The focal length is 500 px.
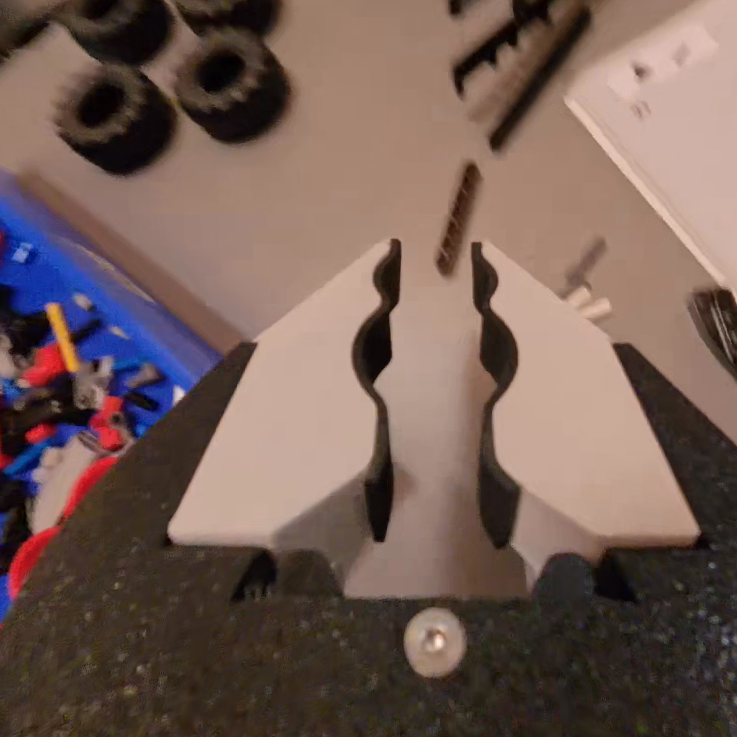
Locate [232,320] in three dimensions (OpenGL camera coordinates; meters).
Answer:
(-0.062, 0.026, -0.249)

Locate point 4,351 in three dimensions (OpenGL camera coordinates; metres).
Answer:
(-0.174, 0.013, -0.274)

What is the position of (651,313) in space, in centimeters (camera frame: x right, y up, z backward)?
(11.8, 2.4, -19.1)

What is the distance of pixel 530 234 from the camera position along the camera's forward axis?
211 millimetres

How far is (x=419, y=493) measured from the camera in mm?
209

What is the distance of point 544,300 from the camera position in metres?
0.103

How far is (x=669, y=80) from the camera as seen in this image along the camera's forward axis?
200mm

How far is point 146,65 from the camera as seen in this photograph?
29.7 centimetres

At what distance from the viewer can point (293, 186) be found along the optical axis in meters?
0.253

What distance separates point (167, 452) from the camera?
8.2cm

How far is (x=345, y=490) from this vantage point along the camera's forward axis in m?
0.073

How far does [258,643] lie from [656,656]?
0.039 m

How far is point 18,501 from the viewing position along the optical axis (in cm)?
25.7
